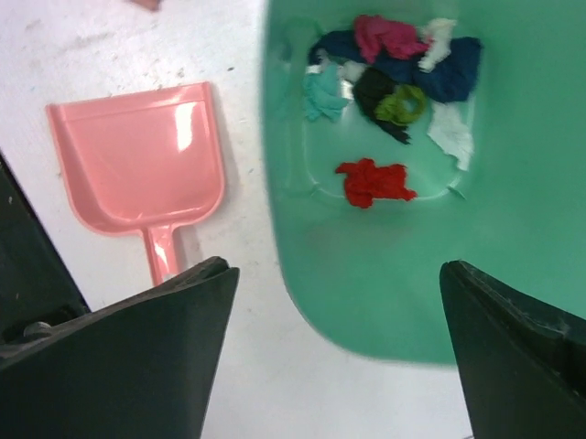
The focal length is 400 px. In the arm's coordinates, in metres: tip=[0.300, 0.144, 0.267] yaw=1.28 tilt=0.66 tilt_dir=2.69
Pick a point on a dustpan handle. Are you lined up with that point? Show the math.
Dustpan handle: pixel (159, 235)
Where the gripper would land if lowered straight down: (309, 179)
Error right in the picture ≈ -0.143 m
Error up in the picture ≈ -0.047 m
Picture right, in the arm's axes = (cos(yaw), sin(yaw)) = (cos(1.28), sin(1.28)) = (0.287, 0.958)
Picture up, in the arm's axes = (-sin(yaw), cos(yaw)) = (-0.958, 0.287)
Move = error right * picture right + error up * picture up = -0.143 * (0.287, 0.958) + (-0.047) * (-0.958, 0.287) = (0.004, -0.150) m
Target = tip + move = (0.300, 0.144) + (0.004, -0.150) = (0.304, -0.006) m
Length of the move = sqrt(0.004^2 + (-0.150)^2) = 0.150 m
Lined up (within 0.02 m)? 0.150 >= 0.02, so no
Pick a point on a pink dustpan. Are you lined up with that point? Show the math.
Pink dustpan: pixel (137, 148)
Where the gripper would land if lowered straight down: (309, 179)
Error right in the picture ≈ -0.163 m
Error up in the picture ≈ 0.033 m
Picture right, in the arm's axes = (cos(yaw), sin(yaw)) = (cos(1.28), sin(1.28)) = (0.287, 0.958)
Picture up, in the arm's axes = (-sin(yaw), cos(yaw)) = (-0.958, 0.287)
Move = error right * picture right + error up * picture up = -0.163 * (0.287, 0.958) + 0.033 * (-0.958, 0.287) = (-0.078, -0.147) m
Target = tip + move = (0.300, 0.144) + (-0.078, -0.147) = (0.222, -0.003) m
Length of the move = sqrt((-0.078)^2 + (-0.147)^2) = 0.166 m
Lined up (within 0.02 m)? 0.166 >= 0.02, so no
